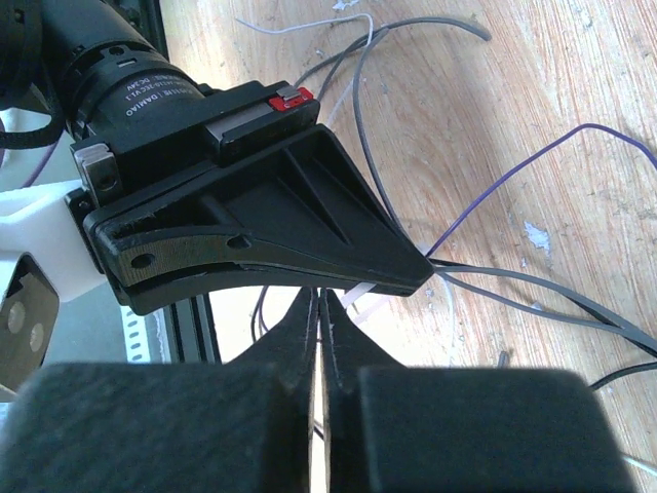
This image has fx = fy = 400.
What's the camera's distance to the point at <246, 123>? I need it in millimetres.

147 millimetres

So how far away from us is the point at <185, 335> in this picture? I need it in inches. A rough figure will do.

14 inches

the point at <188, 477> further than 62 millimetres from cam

No

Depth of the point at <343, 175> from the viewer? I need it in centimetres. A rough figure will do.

17 centimetres

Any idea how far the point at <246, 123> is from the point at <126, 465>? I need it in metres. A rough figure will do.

0.13 metres

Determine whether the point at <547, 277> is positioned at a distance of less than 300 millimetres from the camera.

Yes

